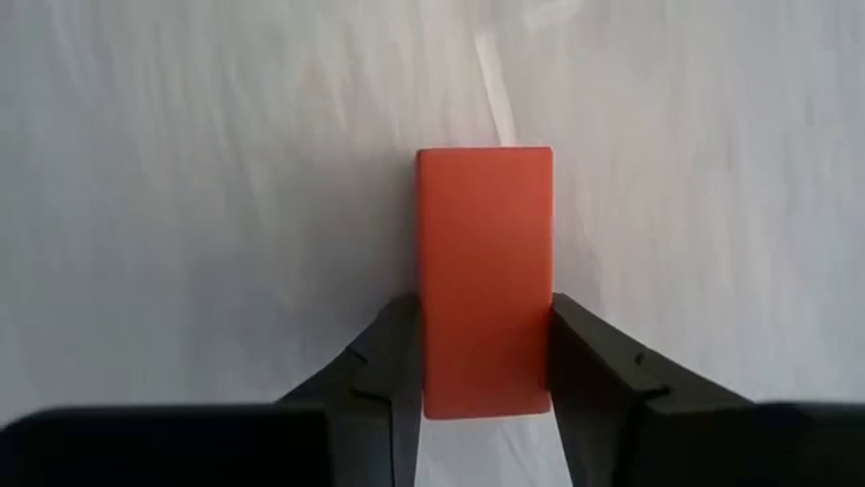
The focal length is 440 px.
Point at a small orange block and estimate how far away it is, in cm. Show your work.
Location: (484, 187)
Opposite edges: (485, 149), (485, 415)
Size in the image = 415 - 149 = 266 px
Physical size ≈ 5.6 cm
Distance = focal length · physical size / size in the image = 440 · 5.6 / 266 = 9.3 cm
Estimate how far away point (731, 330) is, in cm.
12.3
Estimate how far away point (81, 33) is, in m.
0.093
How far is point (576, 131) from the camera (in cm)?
11.0
